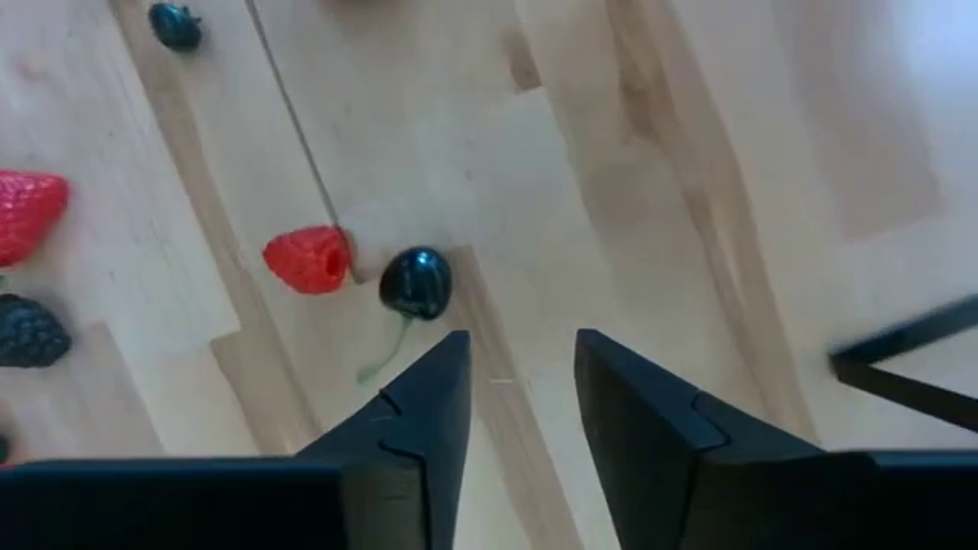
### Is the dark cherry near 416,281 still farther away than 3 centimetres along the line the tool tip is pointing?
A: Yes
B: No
A

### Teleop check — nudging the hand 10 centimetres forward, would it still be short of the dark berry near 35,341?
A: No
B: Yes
A

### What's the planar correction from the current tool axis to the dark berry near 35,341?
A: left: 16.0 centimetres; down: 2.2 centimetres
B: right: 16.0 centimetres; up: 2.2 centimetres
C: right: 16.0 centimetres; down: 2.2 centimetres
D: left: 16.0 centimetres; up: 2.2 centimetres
A

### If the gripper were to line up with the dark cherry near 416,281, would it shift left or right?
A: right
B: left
B

